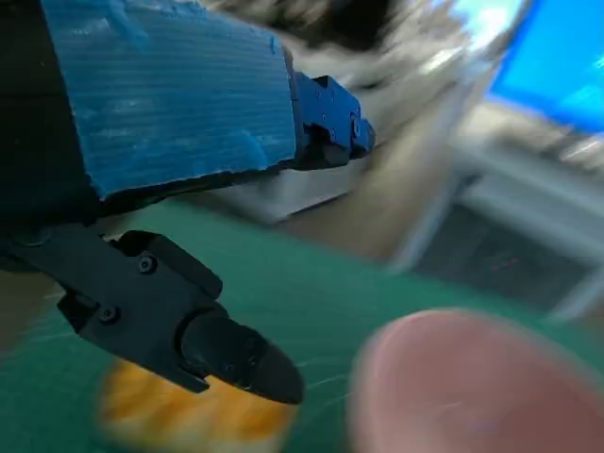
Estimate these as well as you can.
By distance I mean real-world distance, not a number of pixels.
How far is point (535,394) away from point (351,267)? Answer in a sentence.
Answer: The distance of point (535,394) from point (351,267) is about 215 mm.
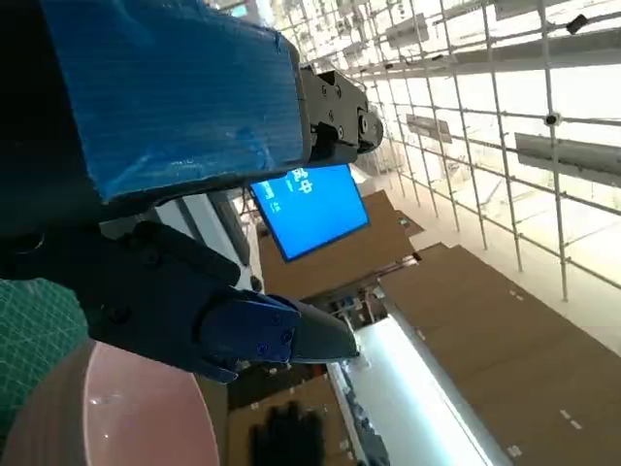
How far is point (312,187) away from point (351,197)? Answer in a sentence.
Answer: The distance of point (312,187) from point (351,197) is about 163 mm.
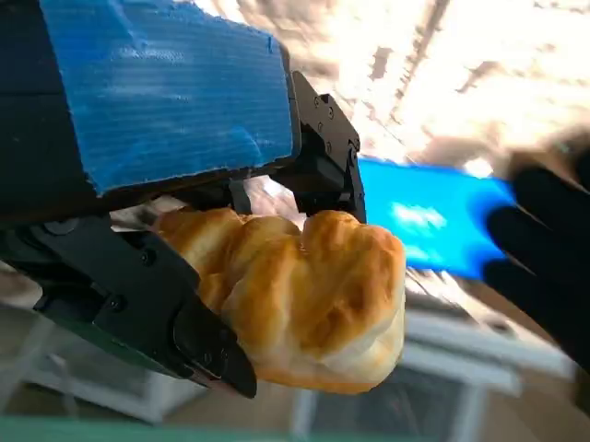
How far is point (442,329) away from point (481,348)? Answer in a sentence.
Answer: The distance of point (442,329) from point (481,348) is about 111 mm.
